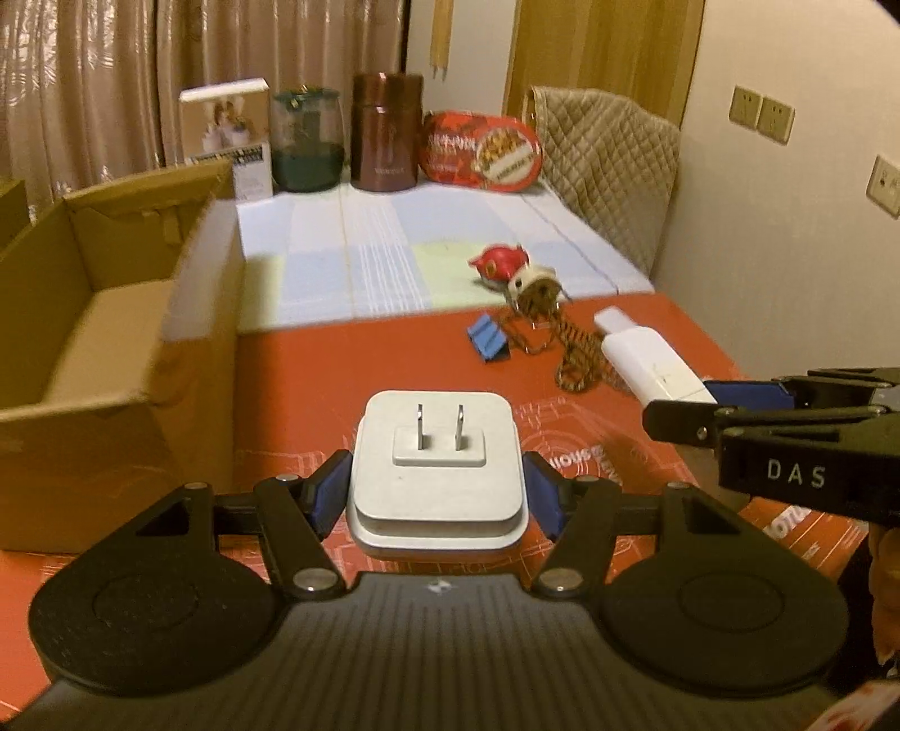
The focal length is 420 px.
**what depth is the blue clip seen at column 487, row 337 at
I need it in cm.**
~36 cm

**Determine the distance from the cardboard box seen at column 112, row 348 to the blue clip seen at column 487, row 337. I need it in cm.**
~36 cm

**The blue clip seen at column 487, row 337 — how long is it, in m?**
~0.04 m

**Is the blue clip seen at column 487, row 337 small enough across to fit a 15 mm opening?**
nope

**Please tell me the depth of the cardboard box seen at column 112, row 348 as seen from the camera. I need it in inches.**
~12 in

